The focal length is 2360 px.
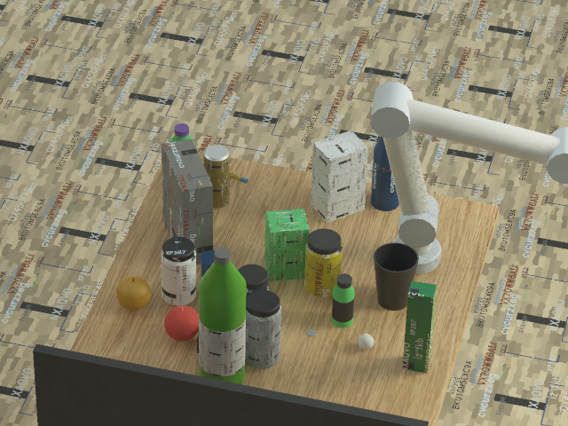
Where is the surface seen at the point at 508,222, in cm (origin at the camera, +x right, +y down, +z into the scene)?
(57.3, 2.4, 600.7)

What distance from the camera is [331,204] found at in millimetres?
4851

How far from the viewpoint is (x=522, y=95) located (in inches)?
252.78

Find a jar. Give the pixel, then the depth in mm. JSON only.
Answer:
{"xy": [322, 262], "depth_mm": 4634}

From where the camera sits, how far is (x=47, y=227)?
5952 millimetres

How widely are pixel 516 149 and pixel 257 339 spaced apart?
0.619 metres

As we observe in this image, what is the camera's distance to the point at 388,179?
4.857 m

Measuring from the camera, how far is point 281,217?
184.48 inches

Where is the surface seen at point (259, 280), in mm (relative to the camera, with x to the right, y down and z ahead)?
(-47, 130, 4591)

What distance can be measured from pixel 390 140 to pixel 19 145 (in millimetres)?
1866

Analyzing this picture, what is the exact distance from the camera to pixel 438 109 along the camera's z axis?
454.5 cm

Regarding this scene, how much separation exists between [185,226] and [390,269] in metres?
0.417

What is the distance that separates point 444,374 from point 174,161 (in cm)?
69.0

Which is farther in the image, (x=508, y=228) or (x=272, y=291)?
(x=508, y=228)

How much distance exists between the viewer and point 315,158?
15.839 ft

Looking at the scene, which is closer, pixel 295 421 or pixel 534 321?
pixel 295 421

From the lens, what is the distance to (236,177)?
497.3cm

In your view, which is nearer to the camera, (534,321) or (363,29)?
(534,321)
